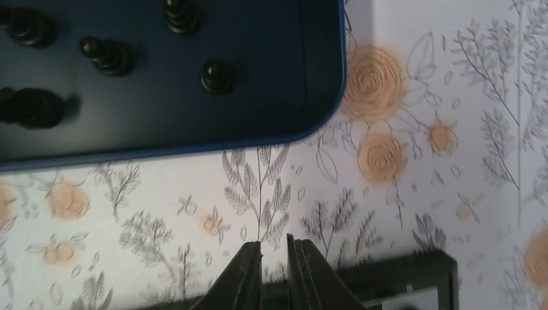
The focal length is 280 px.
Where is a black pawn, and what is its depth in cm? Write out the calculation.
Pixel: (107, 51)
Edge pixels: (82, 53), (133, 61)
Apparent size = sqrt((133 - 82)^2 + (61 - 53)^2) = 52 px
True size: about 2.1 cm
Distance from the camera = focal length * true size / apparent size = 280 * 2.1 / 52 = 11.3 cm
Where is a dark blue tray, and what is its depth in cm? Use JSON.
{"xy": [147, 115], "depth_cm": 13.2}
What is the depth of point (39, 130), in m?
0.127
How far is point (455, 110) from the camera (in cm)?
15.7
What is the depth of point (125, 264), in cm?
14.2
